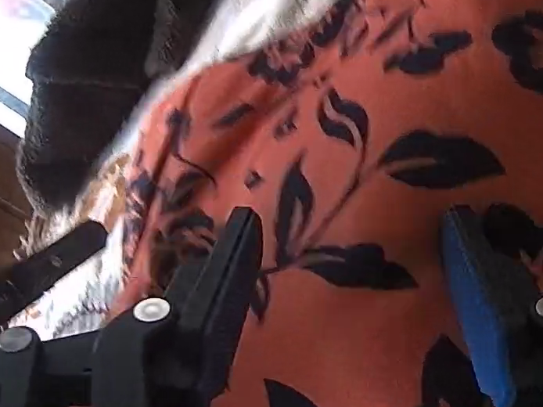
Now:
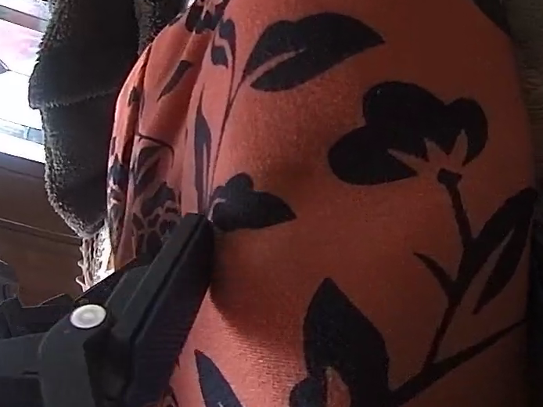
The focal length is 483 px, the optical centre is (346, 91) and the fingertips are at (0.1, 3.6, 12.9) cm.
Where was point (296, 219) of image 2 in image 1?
[419, 288]
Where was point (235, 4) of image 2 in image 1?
[357, 87]
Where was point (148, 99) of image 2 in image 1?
[195, 125]
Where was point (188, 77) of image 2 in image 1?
[248, 120]
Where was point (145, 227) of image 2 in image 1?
[165, 244]
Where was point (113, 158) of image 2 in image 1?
[139, 170]
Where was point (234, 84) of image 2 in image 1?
[365, 166]
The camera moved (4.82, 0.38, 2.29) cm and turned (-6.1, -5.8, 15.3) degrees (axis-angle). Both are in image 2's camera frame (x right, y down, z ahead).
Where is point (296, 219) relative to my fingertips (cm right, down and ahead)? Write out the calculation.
In image 1: (419, 288)
Lens distortion: large, but it has little effect on this depth
With the camera's turn undone = (419, 288) rotated by (6.1, 5.8, -15.3) degrees = (509, 203)
Shift in x = 509 - 296 = 213 px
Pixels from centre = 509 - 346 = 163 px
Depth = (focal length × move right - pixels from centre × move ahead) / shift = (483 × 4.82 - 163 × 2.29) / 213 = (2328.06 - 373.27) / 213 = 1954.79 / 213 = 9.2 cm
Right of the camera = (x - centre x) × depth / focal length = (296 - 346) × 9.2 / 483 = -1.0 cm
Down from the camera = (y - centre y) × depth / focal length = (219 - 91) × 9.2 / 483 = 2.4 cm
Offset = (right, down, depth) - fingertips = (-1.0, 2.4, 9.2) - (0.1, 3.6, 12.9) = (-1.1, -1.2, -3.7) cm
Between the fingers? no
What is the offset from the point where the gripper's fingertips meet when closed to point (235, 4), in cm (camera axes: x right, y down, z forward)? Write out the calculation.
In image 1: (357, 87)
Lens distortion: small
With the camera's turn undone = (357, 87) rotated by (6.1, 5.8, -15.3) degrees = (398, 26)
Shift in x = 398 - 235 = 163 px
Pixels from centre = 398 - 346 = 52 px
Depth = (focal length × move right - pixels from centre × move ahead) / shift = (483 × 4.82 - 52 × 2.29) / 163 = (2328.06 - 119.08) / 163 = 2208.98 / 163 = 13.6 cm
Right of the camera = (x - centre x) × depth / focal length = (235 - 346) × 13.6 / 483 = -3.1 cm
Down from the camera = (y - centre y) × depth / focal length = (4 - 91) × 13.6 / 483 = -2.4 cm
Offset = (right, down, depth) - fingertips = (-3.1, -2.4, 13.6) - (0.1, 3.6, 12.9) = (-3.2, -6.0, 0.7) cm
Between the fingers? no
